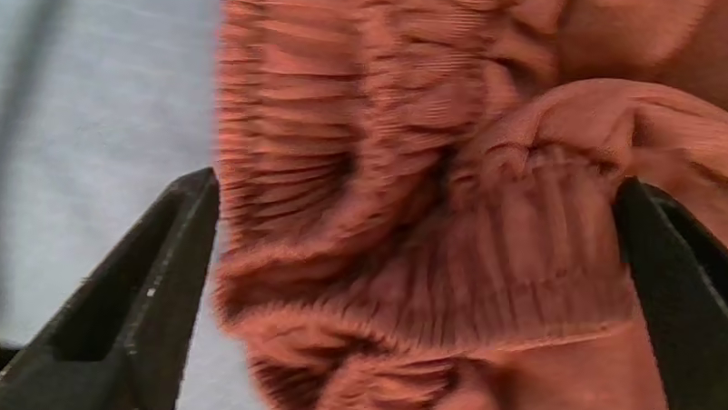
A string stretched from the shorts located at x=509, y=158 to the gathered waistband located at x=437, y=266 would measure 2.9 cm.
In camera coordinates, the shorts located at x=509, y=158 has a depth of 12.8 cm.
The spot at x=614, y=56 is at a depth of 14.1 cm.
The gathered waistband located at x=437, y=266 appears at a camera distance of 13.2 cm.
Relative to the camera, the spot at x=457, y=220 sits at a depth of 13.4 cm.
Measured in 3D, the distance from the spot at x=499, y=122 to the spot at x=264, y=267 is 6.6 cm.
